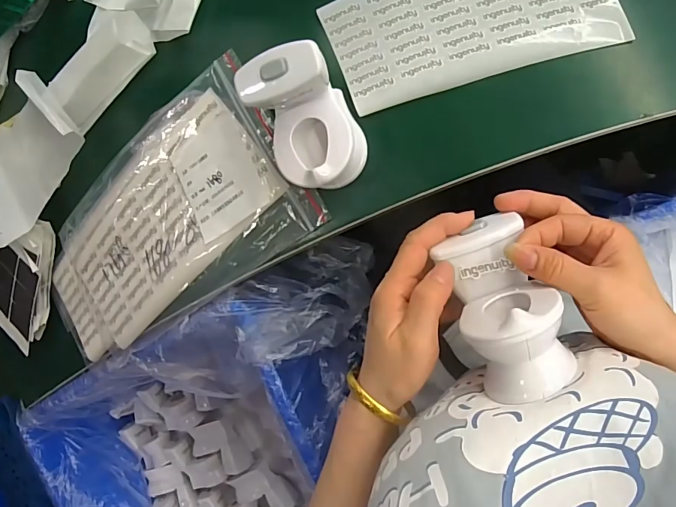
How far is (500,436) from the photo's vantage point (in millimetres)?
225

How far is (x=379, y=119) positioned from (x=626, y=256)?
0.231 metres

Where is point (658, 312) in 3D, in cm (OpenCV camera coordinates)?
(19.6, 2.9, 23.4)

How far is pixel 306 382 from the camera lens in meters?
0.467

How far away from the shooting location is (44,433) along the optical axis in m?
0.630

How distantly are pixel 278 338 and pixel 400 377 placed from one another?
17.6cm

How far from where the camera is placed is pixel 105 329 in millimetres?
475

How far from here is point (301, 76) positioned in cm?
31.4

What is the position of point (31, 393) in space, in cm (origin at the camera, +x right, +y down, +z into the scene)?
(-47.6, 17.5, 56.6)

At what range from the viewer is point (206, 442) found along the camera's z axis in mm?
724

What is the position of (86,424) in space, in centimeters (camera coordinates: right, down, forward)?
(-44.5, 26.0, 66.9)

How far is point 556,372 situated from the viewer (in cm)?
24.8

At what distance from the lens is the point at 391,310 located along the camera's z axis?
0.969ft

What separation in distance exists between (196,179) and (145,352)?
0.641ft

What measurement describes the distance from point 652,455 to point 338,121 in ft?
1.002

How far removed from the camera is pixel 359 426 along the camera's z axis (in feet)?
1.016
